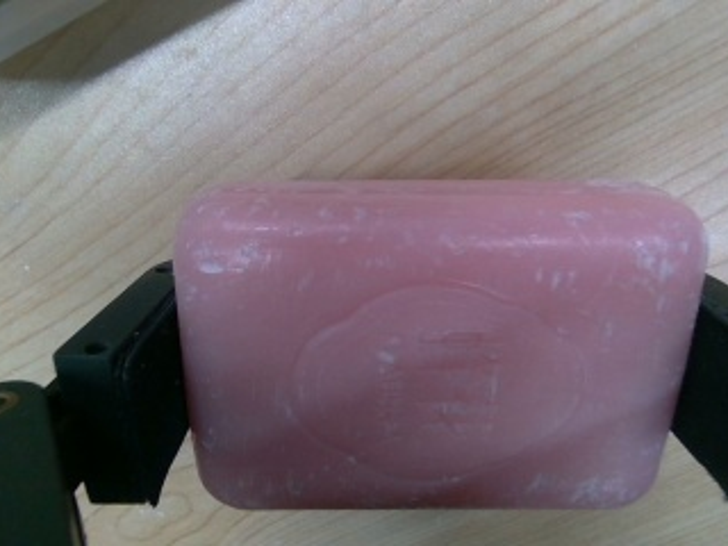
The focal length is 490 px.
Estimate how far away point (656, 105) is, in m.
0.103
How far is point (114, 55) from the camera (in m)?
0.101
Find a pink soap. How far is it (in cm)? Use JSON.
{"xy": [437, 326], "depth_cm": 6.8}
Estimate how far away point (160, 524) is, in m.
0.138
